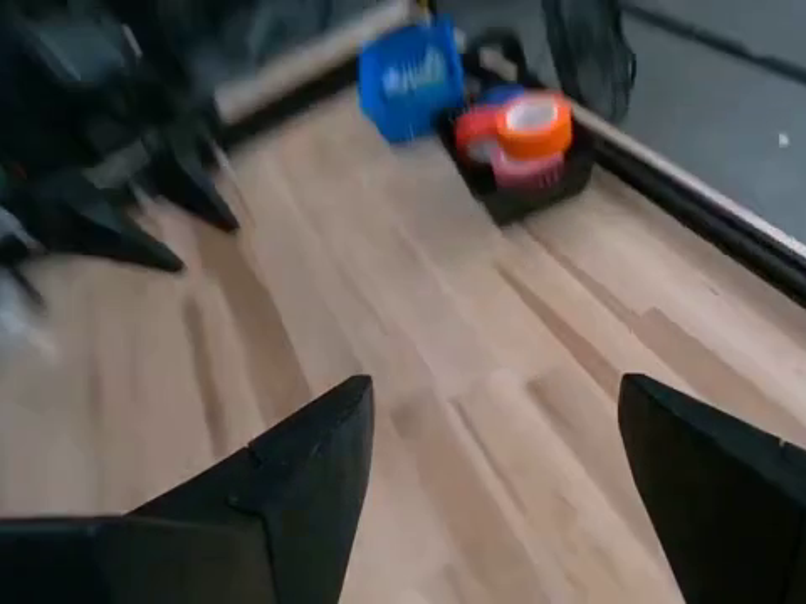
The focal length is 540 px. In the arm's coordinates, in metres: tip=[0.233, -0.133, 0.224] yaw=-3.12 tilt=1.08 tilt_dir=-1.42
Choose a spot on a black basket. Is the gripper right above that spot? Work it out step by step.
Black basket: at (507, 203)
Where the gripper would land: below the image
Error right in the image ≈ -0.013 m
Error up in the image ≈ 0.302 m
Image right, in the arm's axes = (cos(yaw), sin(yaw)) = (cos(-3.12), sin(-3.12)) = (-1.000, -0.022)
Image up, in the arm's axes = (-sin(yaw), cos(yaw)) = (0.022, -1.000)
Move = error right × image right + error up × image up = -0.013 × (-1.000, -0.022) + 0.302 × (0.022, -1.000) = (0.020, -0.302) m
Goal = tip + move = (0.233, -0.133) + (0.020, -0.302) = (0.253, -0.435) m
Length of the move = √(0.020² + (-0.302)²) = 0.303 m
Lined up (within 0.02 m)? 0.303 ≥ 0.02, so no
